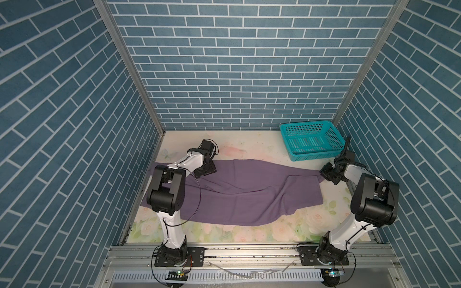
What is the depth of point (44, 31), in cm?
50.8
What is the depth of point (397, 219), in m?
0.745
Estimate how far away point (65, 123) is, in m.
0.567
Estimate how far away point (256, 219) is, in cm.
84.5
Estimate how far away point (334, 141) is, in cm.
110.9
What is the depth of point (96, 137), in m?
0.696
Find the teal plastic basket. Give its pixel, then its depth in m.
(302, 140), 1.188 m
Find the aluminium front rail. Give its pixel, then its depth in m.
(375, 256), 0.771 m
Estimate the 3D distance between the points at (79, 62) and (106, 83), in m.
0.135
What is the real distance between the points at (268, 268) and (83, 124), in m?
0.899
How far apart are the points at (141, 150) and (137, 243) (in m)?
0.482
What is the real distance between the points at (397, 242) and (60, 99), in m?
1.367
